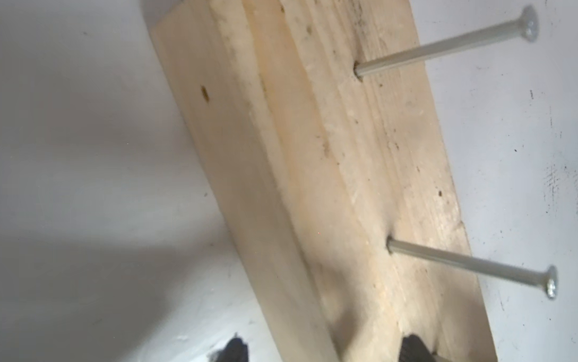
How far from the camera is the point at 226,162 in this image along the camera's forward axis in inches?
4.16

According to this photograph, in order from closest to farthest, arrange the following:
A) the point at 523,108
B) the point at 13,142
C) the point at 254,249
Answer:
the point at 13,142, the point at 254,249, the point at 523,108

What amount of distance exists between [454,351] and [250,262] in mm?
86

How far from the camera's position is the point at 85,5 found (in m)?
0.099

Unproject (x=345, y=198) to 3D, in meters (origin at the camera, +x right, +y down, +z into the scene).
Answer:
(0.017, 0.004, 0.103)

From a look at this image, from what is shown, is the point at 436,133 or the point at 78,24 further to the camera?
the point at 436,133

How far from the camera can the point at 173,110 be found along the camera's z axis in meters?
0.114

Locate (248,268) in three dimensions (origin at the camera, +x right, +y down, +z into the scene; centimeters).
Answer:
(-1.3, 2.7, 12.7)

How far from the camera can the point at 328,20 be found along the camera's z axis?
99 millimetres

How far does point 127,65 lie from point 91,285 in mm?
57

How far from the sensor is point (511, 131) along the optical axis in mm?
274

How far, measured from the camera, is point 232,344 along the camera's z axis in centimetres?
9.5

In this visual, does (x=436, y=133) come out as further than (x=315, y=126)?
Yes

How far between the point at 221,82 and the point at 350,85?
38 mm

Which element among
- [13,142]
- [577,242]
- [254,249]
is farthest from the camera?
[577,242]

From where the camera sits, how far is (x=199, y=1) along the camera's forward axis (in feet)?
0.268

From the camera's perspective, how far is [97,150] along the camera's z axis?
102mm

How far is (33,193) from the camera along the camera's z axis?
95mm

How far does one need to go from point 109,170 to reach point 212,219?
3.4 centimetres

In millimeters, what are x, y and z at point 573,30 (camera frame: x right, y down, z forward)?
(344, -170, 388)

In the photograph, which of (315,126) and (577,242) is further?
(577,242)

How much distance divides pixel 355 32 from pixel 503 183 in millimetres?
218

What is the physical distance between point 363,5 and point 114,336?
0.115 m
